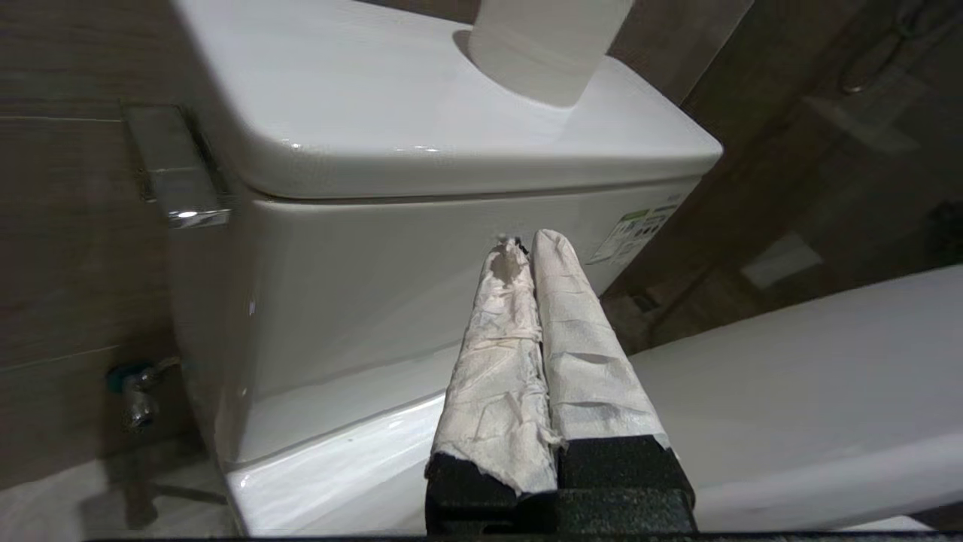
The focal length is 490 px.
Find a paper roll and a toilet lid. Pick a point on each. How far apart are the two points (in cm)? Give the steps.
Paper roll: pixel (539, 40), depth ≈ 30.6 cm
Toilet lid: pixel (349, 106), depth ≈ 23.1 cm
Offset across the image ≈ 12.0 cm
Depth offset = 30.6 - 23.1 = 7.5 cm
Straight-line distance = √(offset across the image² + depth offset²) = √(12.0² + 7.5²) = 14.2 cm
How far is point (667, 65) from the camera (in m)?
0.763
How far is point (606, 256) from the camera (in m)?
0.477
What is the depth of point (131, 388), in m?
0.607
